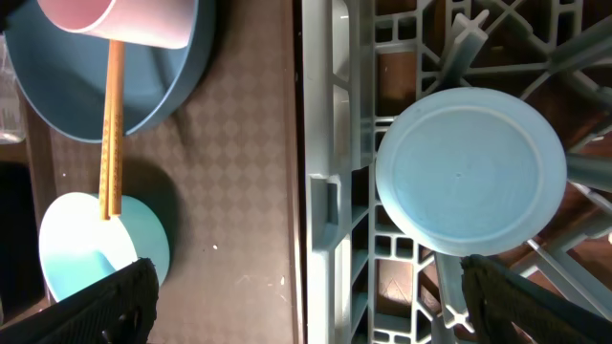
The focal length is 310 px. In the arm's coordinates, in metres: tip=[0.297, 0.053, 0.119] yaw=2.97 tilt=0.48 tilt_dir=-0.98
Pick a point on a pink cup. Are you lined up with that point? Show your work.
Pink cup: pixel (141, 22)
Spot straight below the gripper: (334, 245)
Error right in the image ≈ -0.128 m
Error up in the image ≈ 0.116 m
Image right, in the arm's axes = (cos(yaw), sin(yaw)) = (cos(2.97), sin(2.97)) = (-0.985, 0.171)
Image up, in the arm's axes = (-sin(yaw), cos(yaw)) = (-0.171, -0.985)
Move = error right * image right + error up * image up = -0.128 * (-0.985, 0.171) + 0.116 * (-0.171, -0.985) = (0.106, -0.136) m
Target = tip + move = (0.297, 0.053) + (0.106, -0.136) = (0.403, -0.083) m
Distance to move = sqrt(0.106^2 + (-0.136)^2) = 0.172 m
Lined up (within 0.02 m)? 0.172 >= 0.02, so no
